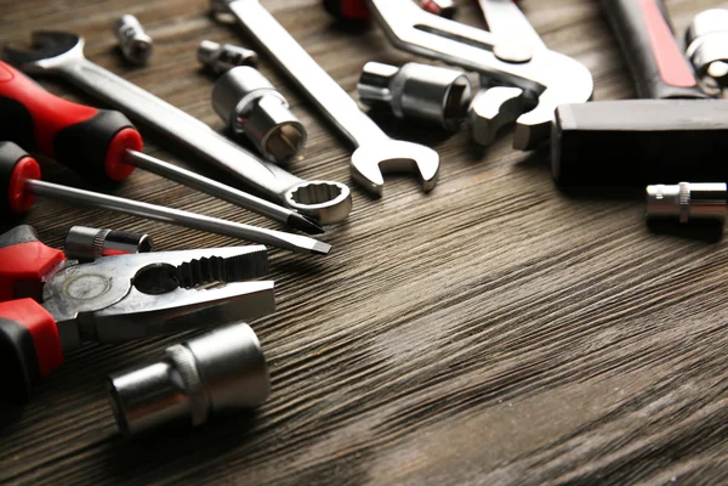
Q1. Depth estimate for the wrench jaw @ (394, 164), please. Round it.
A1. ~45 cm

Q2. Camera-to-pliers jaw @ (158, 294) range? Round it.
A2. ~38 cm

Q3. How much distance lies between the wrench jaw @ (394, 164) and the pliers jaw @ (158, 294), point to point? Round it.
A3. ~11 cm

